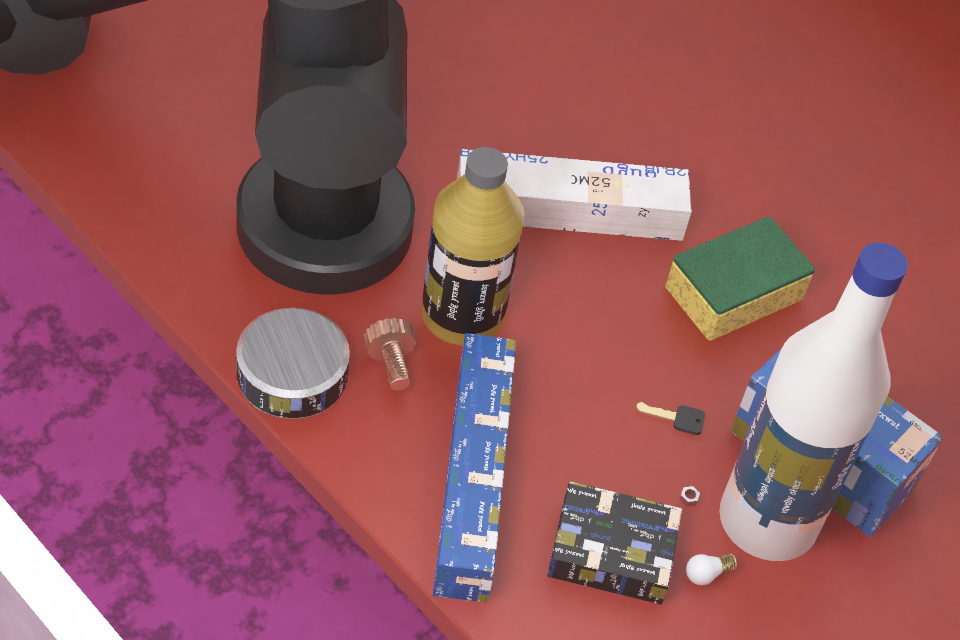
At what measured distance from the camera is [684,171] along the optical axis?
58.68 inches

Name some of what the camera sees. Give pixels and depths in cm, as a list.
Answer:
- nut (687,500): 132.7 cm
- box (475,470): 127.7 cm

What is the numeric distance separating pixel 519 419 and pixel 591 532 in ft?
0.415

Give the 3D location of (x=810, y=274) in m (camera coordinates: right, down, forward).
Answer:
(0.267, -0.037, 1.438)

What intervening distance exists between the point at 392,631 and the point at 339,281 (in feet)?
2.445

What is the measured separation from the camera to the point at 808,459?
120.5 centimetres

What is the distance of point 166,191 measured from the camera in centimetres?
146.7

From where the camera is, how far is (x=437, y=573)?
123.6 cm

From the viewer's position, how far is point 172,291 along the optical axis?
4.606ft

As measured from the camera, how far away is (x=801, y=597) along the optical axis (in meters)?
1.294

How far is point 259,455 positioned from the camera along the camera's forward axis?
216.6 centimetres

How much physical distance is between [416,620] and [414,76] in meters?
0.734

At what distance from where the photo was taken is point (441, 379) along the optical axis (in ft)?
4.525

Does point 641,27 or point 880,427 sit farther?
point 641,27

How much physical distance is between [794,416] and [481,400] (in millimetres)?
247

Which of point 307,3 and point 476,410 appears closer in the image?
point 307,3

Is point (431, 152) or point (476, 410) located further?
point (431, 152)

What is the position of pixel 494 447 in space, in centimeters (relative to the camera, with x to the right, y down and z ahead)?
(1.1, 9.3, 129.1)
